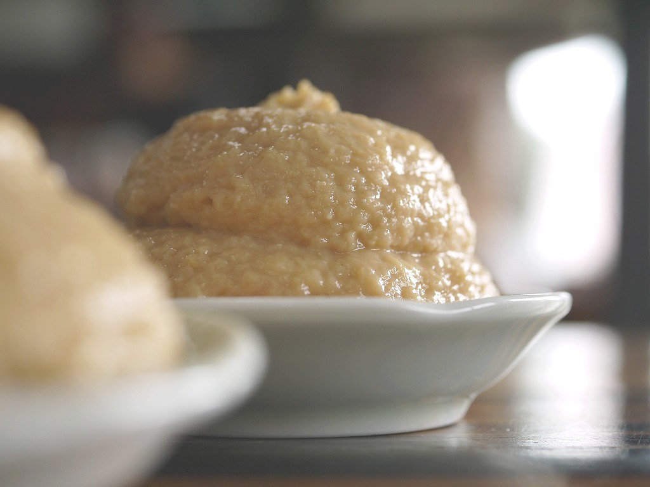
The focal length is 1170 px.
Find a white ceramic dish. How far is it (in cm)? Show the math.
Pixel: (376, 361)
Opposite edges: (204, 429), (568, 309)
Apparent size = √((568 - 204)² + (429 - 309)²) = 383 px
Real size ≈ 8.7 cm
Depth = focal length × real size / apparent size = 1170 × 8.7 / 383 = 26.6 cm
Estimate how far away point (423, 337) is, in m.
0.26
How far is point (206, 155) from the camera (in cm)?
30.4
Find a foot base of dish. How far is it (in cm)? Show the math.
Pixel: (341, 420)
Opposite edges: (200, 430), (466, 410)
Apparent size = √((466 - 200)² + (430 - 410)²) = 267 px
Real size ≈ 6.2 cm
Depth = focal length × real size / apparent size = 1170 × 6.2 / 267 = 27.2 cm
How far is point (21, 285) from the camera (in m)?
0.18
